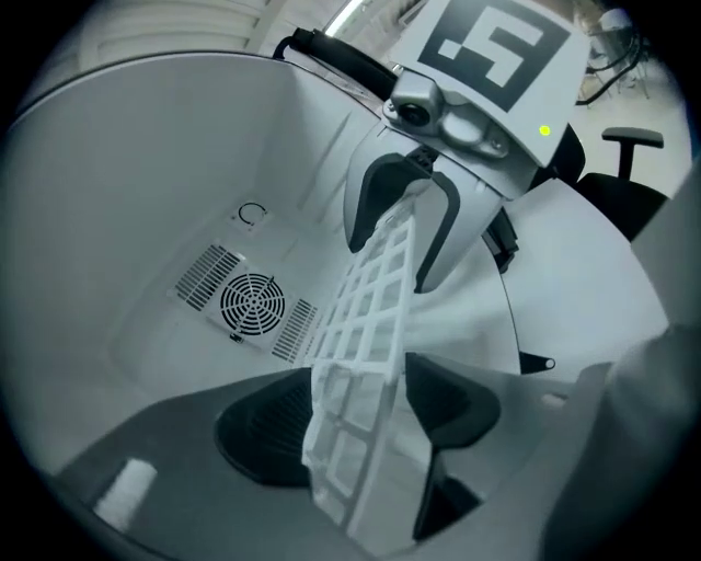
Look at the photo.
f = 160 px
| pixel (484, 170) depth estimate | 0.064 m |
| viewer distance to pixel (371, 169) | 0.103 m |
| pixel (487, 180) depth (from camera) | 0.065 m |
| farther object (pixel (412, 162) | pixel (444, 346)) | Pixel (444, 346) |
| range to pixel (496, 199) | 0.067 m |
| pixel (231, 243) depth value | 0.194 m |
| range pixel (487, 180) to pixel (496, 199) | 0.012 m |
